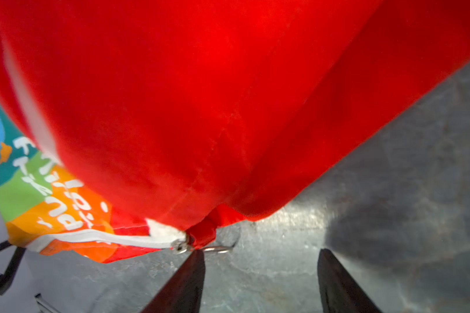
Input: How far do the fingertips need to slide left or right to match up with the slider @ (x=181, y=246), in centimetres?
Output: Taken left-right from the claw, the slider @ (x=181, y=246) is located 4.5 cm left.
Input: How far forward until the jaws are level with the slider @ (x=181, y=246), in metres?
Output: For the fingertips to be even with the slider @ (x=181, y=246), the arm must advance 0.017 m.
